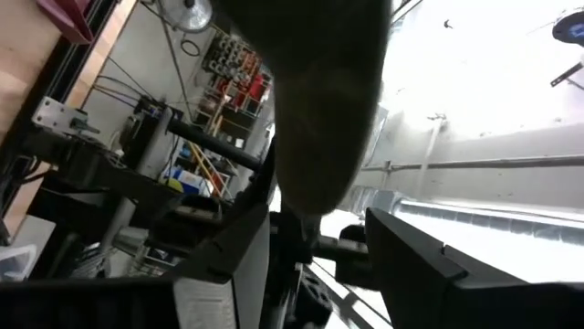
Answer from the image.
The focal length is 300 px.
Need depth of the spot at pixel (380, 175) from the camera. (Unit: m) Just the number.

3.671

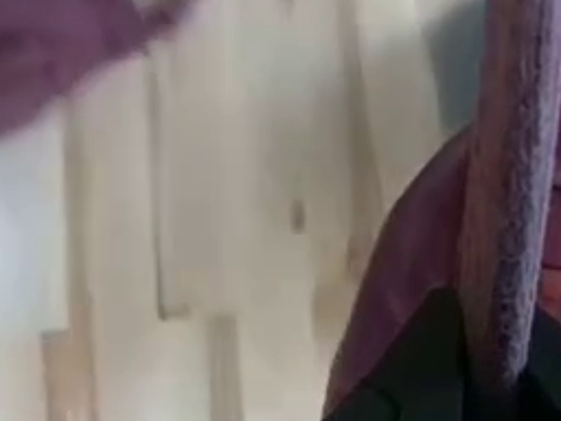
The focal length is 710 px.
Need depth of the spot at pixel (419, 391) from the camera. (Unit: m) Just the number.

0.069

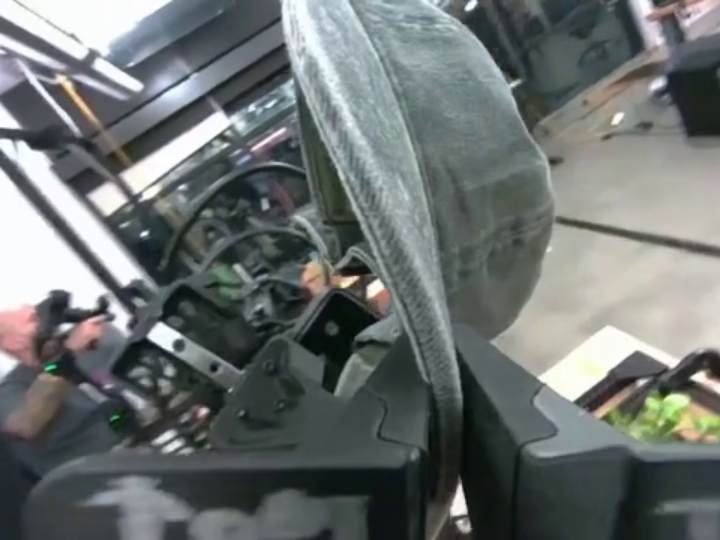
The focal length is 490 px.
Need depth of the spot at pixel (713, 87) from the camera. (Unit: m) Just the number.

2.469

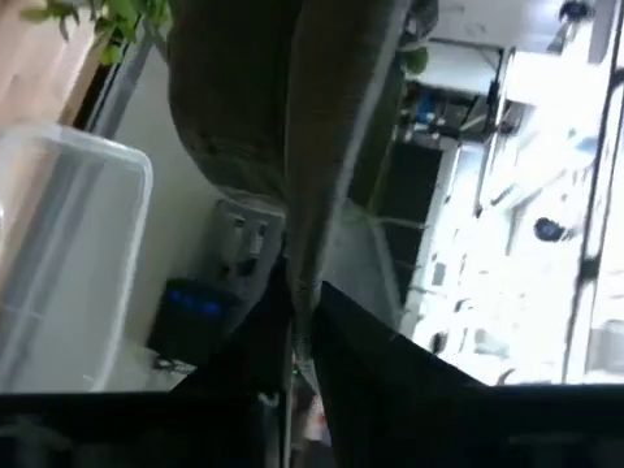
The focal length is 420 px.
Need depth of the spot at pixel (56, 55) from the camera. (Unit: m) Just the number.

0.431

